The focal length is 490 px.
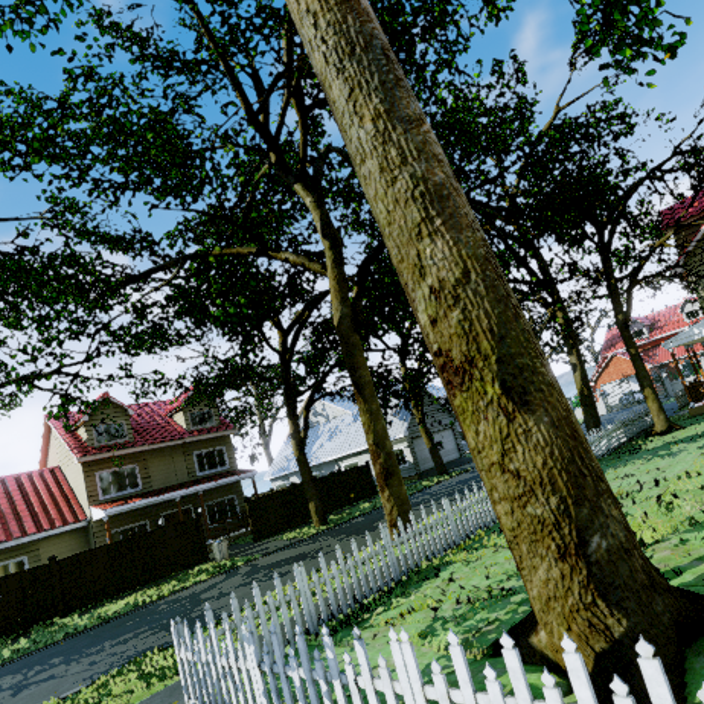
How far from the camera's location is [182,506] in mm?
28019

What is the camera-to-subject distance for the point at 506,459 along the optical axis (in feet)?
14.1

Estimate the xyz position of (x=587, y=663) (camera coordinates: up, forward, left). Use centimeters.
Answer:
(-249, 367, -189)

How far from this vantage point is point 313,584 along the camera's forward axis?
8061 millimetres

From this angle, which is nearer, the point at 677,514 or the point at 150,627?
the point at 677,514

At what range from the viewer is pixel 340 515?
24.6m

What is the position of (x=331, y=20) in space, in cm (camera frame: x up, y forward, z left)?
(368, 555, 20)

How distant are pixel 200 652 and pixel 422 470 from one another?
95.1 feet

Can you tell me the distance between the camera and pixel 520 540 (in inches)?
169

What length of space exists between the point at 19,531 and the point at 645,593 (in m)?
27.3

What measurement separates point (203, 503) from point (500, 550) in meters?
21.5

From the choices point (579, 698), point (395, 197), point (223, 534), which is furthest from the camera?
point (223, 534)

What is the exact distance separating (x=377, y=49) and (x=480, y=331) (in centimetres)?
339

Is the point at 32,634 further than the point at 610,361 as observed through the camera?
No

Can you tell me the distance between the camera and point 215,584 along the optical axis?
16604 mm

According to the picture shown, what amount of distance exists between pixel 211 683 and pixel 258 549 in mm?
16836

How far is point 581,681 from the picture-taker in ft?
8.45

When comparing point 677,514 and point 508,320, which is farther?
point 677,514

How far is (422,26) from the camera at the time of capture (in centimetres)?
1262

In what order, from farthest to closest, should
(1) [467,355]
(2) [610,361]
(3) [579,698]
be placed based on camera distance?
(2) [610,361] > (1) [467,355] > (3) [579,698]

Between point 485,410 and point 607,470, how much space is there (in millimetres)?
11501

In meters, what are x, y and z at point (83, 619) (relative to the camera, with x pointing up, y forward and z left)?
(-8.76, 16.85, 8.66)

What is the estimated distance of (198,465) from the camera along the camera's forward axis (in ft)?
96.6
